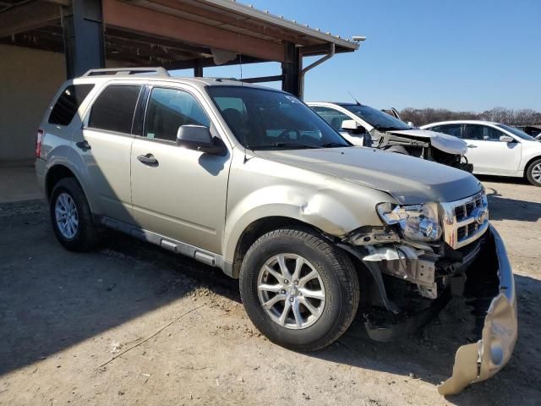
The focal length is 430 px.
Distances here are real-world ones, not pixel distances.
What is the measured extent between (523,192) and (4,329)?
1061 cm

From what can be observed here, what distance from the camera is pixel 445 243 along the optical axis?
273 cm

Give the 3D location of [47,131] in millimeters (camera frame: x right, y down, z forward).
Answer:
(-2608, -836, 5051)

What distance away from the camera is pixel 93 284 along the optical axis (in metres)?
4.09

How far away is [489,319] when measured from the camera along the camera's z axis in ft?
7.59

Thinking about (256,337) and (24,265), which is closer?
(256,337)

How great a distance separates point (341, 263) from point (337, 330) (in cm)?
45

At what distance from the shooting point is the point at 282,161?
3.15m

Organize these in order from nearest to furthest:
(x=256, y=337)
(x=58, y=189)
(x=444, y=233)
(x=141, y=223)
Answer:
1. (x=444, y=233)
2. (x=256, y=337)
3. (x=141, y=223)
4. (x=58, y=189)

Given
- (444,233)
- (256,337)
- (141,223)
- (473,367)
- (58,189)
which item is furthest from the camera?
(58,189)

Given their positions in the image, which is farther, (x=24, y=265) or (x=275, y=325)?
(x=24, y=265)

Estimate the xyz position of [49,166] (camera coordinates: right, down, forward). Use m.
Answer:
(-2.54, -0.42, 4.95)

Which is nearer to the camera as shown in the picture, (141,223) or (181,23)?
(141,223)

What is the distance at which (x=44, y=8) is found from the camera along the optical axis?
789cm

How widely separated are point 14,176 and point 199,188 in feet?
28.8

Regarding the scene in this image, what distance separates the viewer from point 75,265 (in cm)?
455

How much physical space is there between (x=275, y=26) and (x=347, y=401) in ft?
29.0

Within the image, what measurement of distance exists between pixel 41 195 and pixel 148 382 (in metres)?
6.56

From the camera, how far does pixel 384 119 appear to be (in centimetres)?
817

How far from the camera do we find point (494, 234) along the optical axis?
3.38m

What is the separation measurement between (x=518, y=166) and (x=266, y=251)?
415 inches

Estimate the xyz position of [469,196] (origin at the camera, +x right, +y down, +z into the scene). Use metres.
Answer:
(1.41, -0.04, 3.05)

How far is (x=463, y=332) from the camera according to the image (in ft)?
11.1
